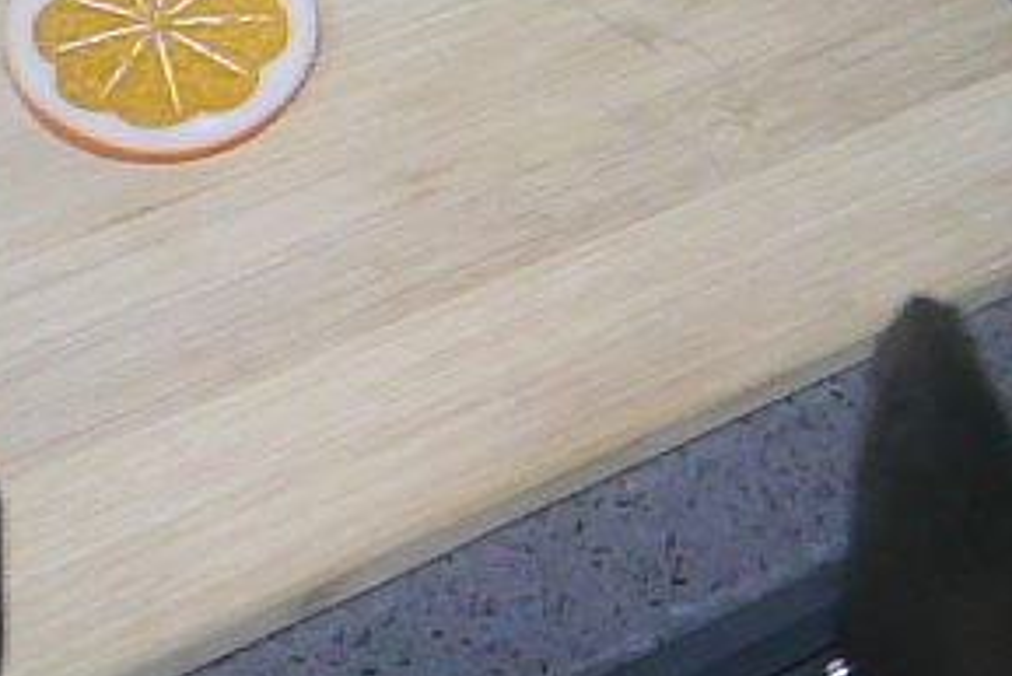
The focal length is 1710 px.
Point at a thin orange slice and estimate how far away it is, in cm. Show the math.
Location: (166, 15)
Edges: (8, 31), (316, 31)
Apparent span = 316 - 8 = 308 px
Physical span ≈ 5.6 cm
Depth = focal length × physical span / apparent span = 1710 × 5.6 / 308 = 31.1 cm
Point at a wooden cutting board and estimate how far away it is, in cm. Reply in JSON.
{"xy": [674, 89], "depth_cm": 32.3}
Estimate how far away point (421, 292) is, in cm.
29.5
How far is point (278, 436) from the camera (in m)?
0.278
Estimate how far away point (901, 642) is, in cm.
10.5
